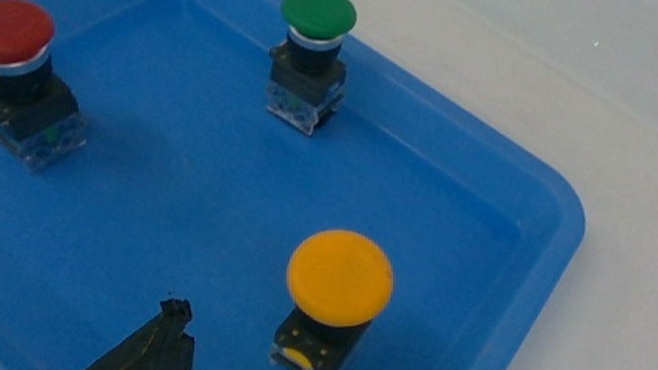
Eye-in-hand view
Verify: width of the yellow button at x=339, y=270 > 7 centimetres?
No.
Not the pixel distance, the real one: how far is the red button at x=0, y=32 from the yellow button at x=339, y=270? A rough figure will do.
17 centimetres.
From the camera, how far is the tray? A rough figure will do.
27 centimetres.
